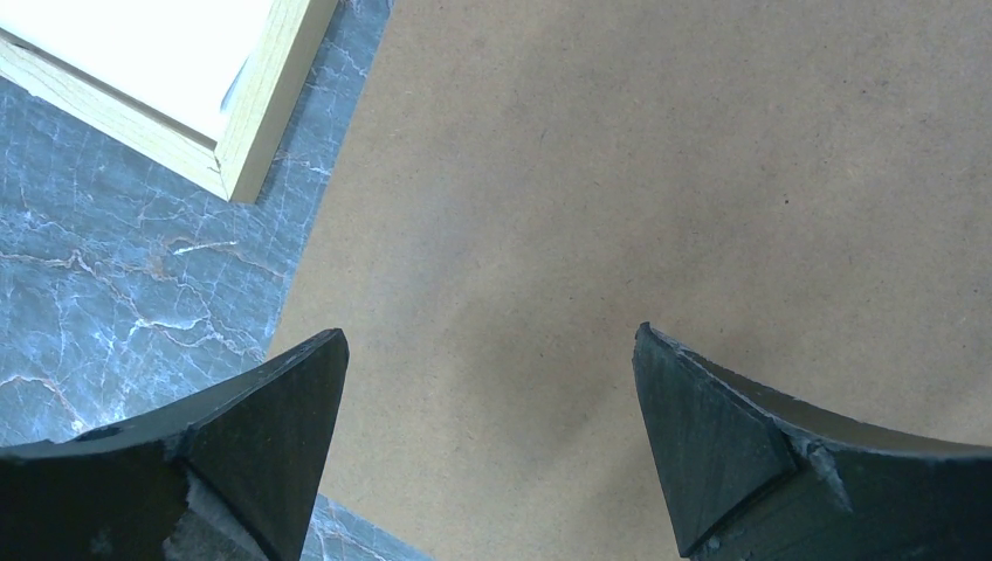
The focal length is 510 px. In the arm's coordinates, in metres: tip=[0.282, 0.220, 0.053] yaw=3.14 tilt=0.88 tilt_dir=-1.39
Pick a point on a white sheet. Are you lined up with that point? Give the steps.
White sheet: pixel (163, 49)
Going straight down, the gripper lands at: (513, 323)
Offset right in the image ≈ -0.153 m
Offset up in the image ≈ 0.116 m
Image right, in the arm's axes = (cos(yaw), sin(yaw)) = (cos(3.14), sin(3.14)) = (-1.000, 0.002)
Image up, in the arm's axes = (-sin(yaw), cos(yaw)) = (-0.002, -1.000)
Move = offset right · image right + offset up · image up = -0.153 · (-1.000, 0.002) + 0.116 · (-0.002, -1.000) = (0.153, -0.116) m
Target = tip + move = (0.282, 0.220) + (0.153, -0.116) = (0.435, 0.104) m
Distance to move = √(0.153² + (-0.116)²) = 0.192 m
Lined up (within 0.02 m)? 0.192 ≥ 0.02, so no
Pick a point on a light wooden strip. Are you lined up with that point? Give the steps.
Light wooden strip: pixel (277, 69)
Going straight down, the gripper lands at: (513, 323)
Offset right in the image ≈ -0.090 m
Offset up in the image ≈ 0.098 m
Image right, in the arm's axes = (cos(yaw), sin(yaw)) = (cos(3.14), sin(3.14)) = (-1.000, 0.002)
Image up, in the arm's axes = (-sin(yaw), cos(yaw)) = (-0.002, -1.000)
Move = offset right · image right + offset up · image up = -0.090 · (-1.000, 0.002) + 0.098 · (-0.002, -1.000) = (0.090, -0.098) m
Target = tip + move = (0.282, 0.220) + (0.090, -0.098) = (0.372, 0.122) m
Distance to move = √(0.090² + (-0.098)²) = 0.133 m
Lined up (within 0.02 m)? 0.133 ≥ 0.02, so no
